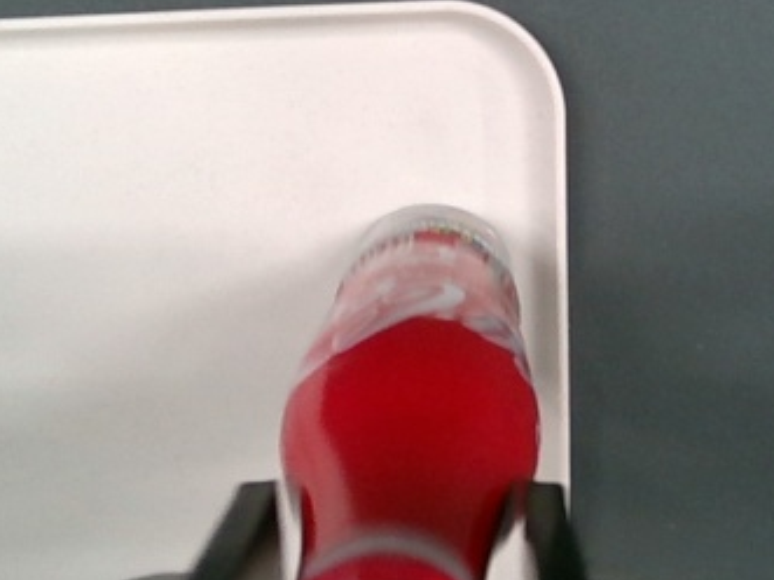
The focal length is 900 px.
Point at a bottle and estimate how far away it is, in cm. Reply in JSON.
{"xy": [412, 417], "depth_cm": 15.2}
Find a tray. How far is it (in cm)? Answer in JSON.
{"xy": [17, 265], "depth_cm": 28.5}
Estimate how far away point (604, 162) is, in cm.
28.3
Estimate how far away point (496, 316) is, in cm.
19.0
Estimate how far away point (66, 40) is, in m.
0.272
